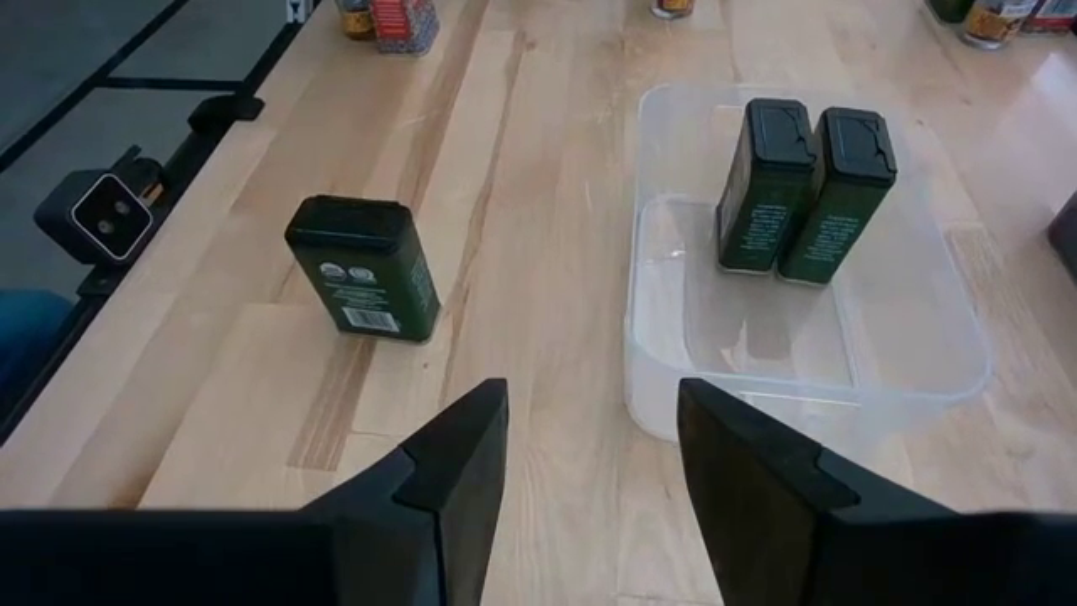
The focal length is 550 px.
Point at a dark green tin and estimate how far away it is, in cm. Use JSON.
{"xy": [354, 236], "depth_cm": 25.3}
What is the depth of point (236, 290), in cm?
34.3
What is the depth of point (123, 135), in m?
1.903
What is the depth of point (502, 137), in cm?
42.6
